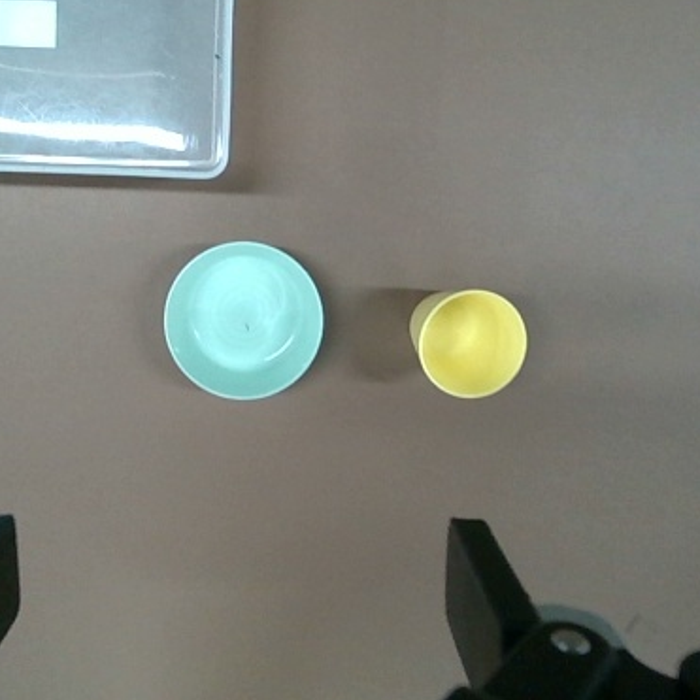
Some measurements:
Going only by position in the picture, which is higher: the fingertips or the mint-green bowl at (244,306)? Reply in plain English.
In the picture, the mint-green bowl at (244,306) appears higher than the fingertips.
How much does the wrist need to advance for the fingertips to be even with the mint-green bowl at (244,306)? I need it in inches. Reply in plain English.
The remaining forward travel before the fingers are even with the mint-green bowl at (244,306) is 16.7 in.
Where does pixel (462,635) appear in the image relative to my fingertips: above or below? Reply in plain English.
Pixel (462,635) appears below the fingertips in the image.
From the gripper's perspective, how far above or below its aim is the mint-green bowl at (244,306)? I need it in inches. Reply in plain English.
The gripper-frame vertical offset from the gripper line to the mint-green bowl at (244,306) comes out to 0.3 in up.
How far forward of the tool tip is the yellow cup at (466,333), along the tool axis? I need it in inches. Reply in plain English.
The forward offset of the yellow cup at (466,333) from the gripper's fingertips along the gripper's axis is 16.5 in.
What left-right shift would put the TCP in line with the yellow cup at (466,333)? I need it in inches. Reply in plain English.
The lateral offset of the yellow cup at (466,333) from the gripper fingertips is 6.3 in to the right.
